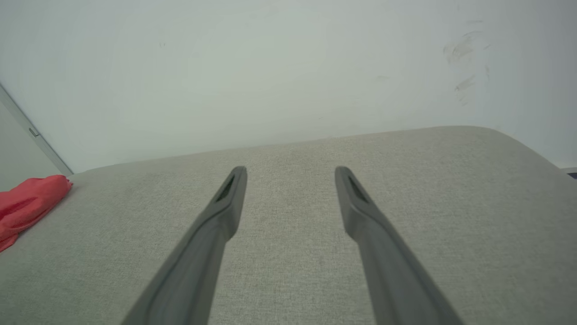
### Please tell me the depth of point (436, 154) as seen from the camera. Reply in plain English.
Close to 358 mm.

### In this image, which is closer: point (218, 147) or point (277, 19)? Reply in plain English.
The closer one is point (277, 19).

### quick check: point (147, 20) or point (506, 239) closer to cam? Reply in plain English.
Closer: point (506, 239)

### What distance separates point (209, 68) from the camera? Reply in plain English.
Maybe 594 mm.

